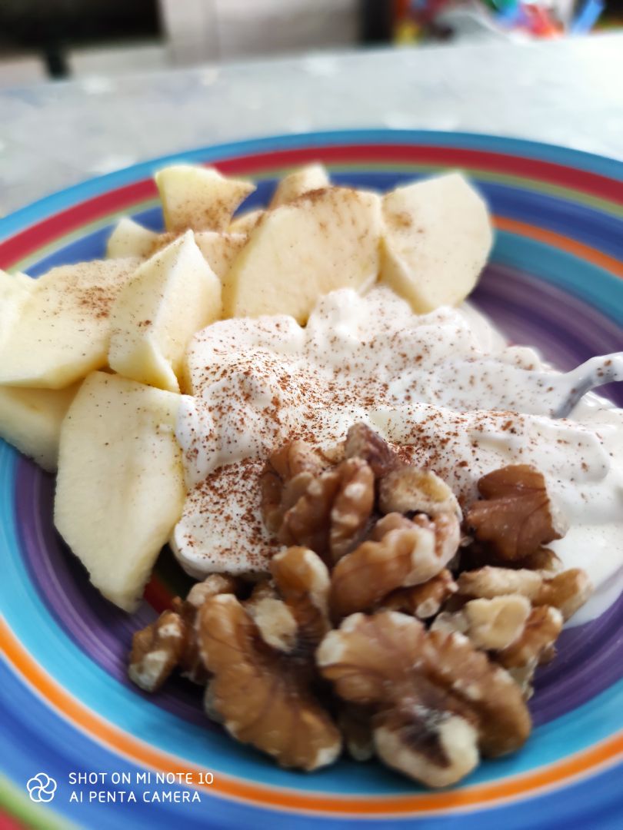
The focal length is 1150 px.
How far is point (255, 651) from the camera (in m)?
0.196
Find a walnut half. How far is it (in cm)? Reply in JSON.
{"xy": [424, 695], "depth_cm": 18.5}
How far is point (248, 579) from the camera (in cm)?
22.0
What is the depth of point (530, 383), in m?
0.245
